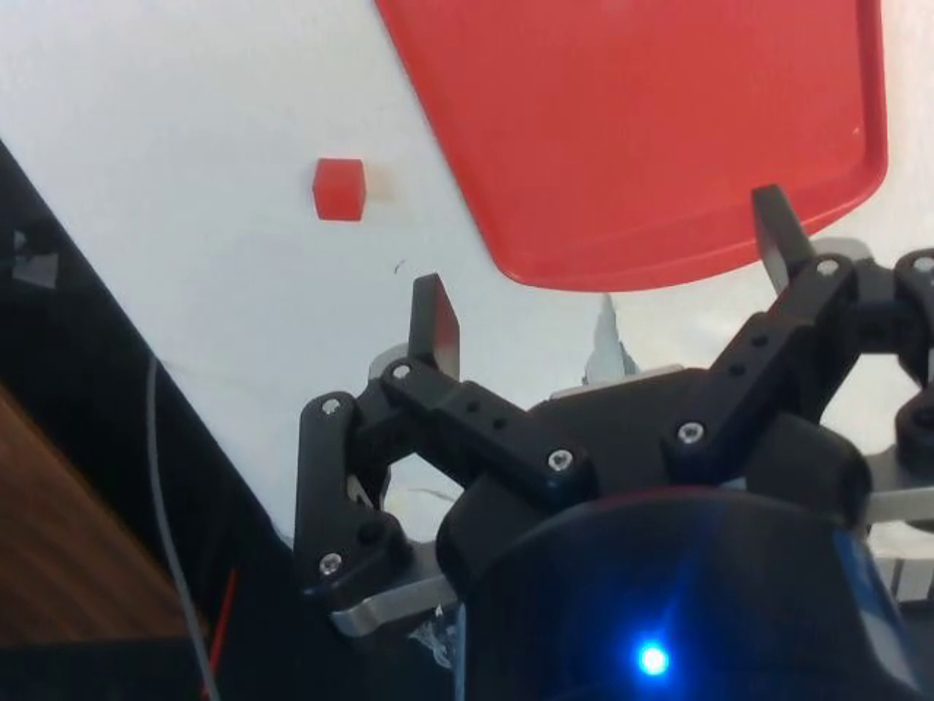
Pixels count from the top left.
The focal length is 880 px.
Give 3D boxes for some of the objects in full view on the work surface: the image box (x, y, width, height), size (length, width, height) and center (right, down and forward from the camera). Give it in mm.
small red cube: [312, 158, 54, 64]; [31, 26, 29]; [-82, -106, 583] mm

